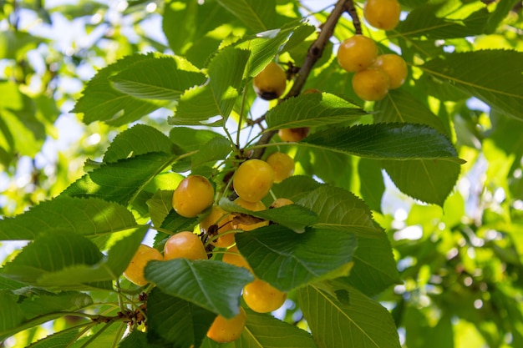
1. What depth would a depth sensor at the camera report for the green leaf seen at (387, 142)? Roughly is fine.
44cm.
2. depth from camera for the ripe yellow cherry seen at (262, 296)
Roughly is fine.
41cm.
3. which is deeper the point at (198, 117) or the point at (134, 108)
The point at (134, 108).
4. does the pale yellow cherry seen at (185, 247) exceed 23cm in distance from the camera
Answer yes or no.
Yes.
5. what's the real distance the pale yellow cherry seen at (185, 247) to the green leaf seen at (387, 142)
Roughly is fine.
12cm.
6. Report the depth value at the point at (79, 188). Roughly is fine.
45cm.
